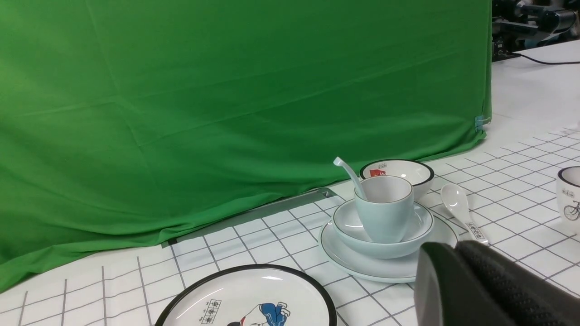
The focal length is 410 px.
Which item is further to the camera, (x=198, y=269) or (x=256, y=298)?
(x=198, y=269)

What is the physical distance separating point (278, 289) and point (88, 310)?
229 mm

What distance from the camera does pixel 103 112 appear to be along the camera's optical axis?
0.568 m

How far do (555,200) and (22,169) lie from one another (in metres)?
0.771

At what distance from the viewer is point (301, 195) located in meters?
0.713

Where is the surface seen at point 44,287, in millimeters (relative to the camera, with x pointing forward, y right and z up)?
(540, -324, -157)

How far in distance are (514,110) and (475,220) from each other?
1.911 feet

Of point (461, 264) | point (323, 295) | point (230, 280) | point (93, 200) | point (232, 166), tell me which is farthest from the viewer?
point (232, 166)

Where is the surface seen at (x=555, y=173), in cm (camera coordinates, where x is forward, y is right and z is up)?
(71.3, 45.8, -0.9)

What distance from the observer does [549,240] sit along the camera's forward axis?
1.768 feet

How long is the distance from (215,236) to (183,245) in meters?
0.048

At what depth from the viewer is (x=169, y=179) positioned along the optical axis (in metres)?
0.627

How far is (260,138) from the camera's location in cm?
66.8

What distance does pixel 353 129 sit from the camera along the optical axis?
737 millimetres

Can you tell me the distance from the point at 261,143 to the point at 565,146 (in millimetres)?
606

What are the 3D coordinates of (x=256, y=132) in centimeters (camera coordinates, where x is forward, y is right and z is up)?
(66.2, -5.6, 5.8)

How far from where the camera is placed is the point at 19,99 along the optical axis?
1.733 feet

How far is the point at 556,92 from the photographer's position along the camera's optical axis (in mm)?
1151

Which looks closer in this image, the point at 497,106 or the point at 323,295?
the point at 323,295

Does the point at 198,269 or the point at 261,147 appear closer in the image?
the point at 198,269

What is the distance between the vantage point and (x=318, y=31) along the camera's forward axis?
65.2 cm

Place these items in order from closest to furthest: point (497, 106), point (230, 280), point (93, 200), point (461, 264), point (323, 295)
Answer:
point (461, 264), point (323, 295), point (230, 280), point (93, 200), point (497, 106)

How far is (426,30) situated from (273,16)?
29.8 centimetres
